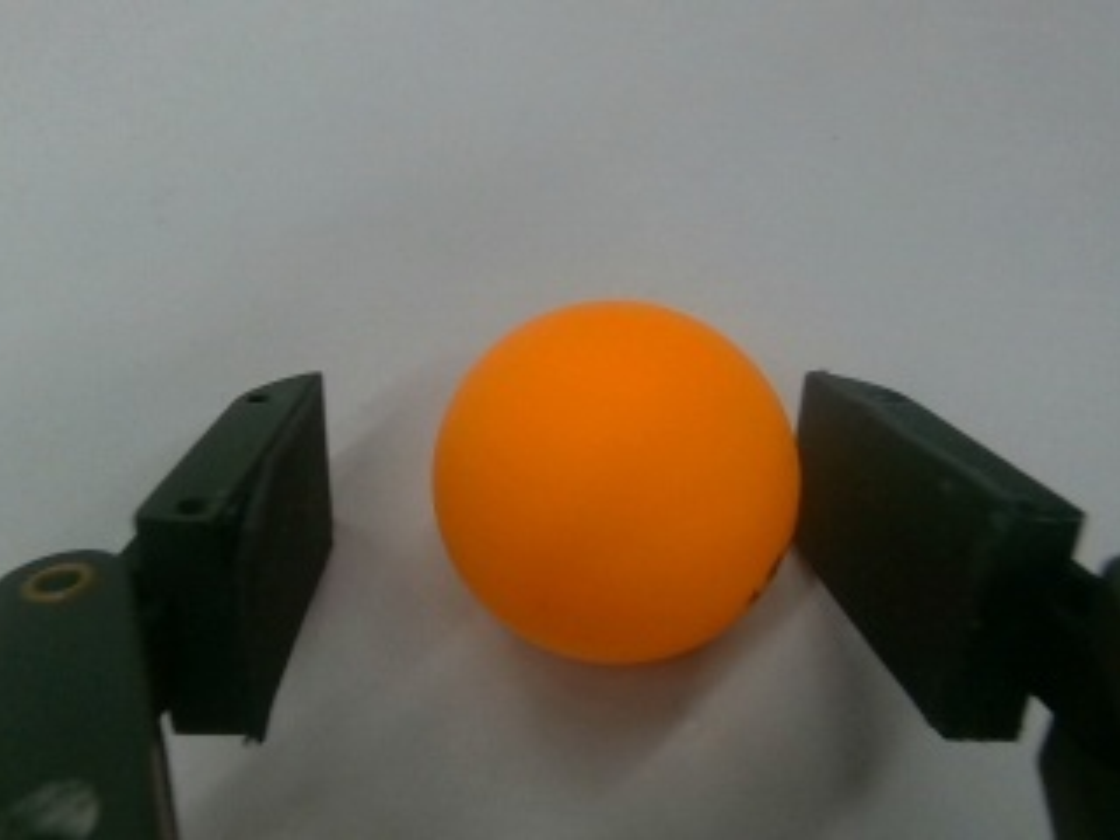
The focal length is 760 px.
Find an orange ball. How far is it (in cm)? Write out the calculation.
Position in the image: (617, 477)
Opposite edges: (486, 353), (743, 610)
Size in pixels = √((743 − 486)² + (610 − 353)²) = 363 px
Real size ≈ 3.7 cm
Distance = focal length × real size / size in pixels = 760 × 3.7 / 363 = 7.7 cm
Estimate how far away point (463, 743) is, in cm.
9.2
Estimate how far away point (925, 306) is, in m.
0.12
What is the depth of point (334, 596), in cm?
10.1
